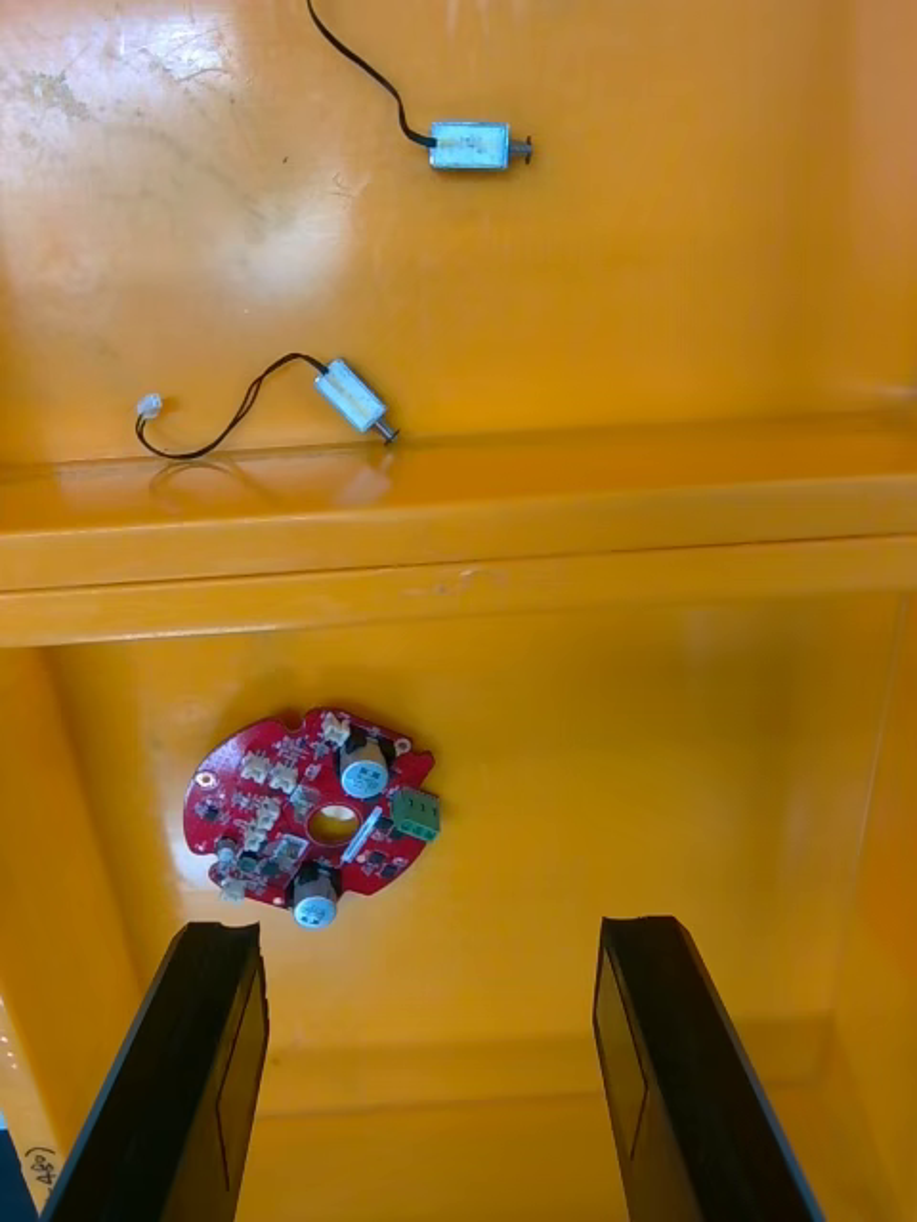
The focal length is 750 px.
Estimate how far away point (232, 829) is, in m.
0.269
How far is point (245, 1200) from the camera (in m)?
0.320
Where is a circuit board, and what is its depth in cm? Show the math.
Pixel: (312, 814)
Edges: (211, 881), (412, 739)
Apparent span = sqrt((412 - 211)^2 + (881 - 739)^2) = 246 px
True span ≈ 9.5 cm
Distance = focal length * true span / apparent span = 750 * 9.5 / 246 = 29.0 cm
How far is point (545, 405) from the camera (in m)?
0.234
